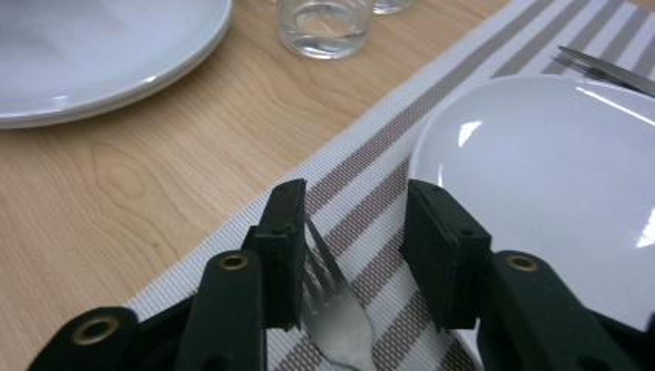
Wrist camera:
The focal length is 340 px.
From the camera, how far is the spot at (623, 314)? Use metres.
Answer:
0.140 metres
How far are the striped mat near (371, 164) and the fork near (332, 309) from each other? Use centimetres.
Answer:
7.8 centimetres
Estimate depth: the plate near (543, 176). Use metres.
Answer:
0.177 metres
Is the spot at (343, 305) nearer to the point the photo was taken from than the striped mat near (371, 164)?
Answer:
yes
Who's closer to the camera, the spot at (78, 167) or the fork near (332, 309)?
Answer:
the fork near (332, 309)
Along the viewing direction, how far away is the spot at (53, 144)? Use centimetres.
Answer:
17.4 centimetres
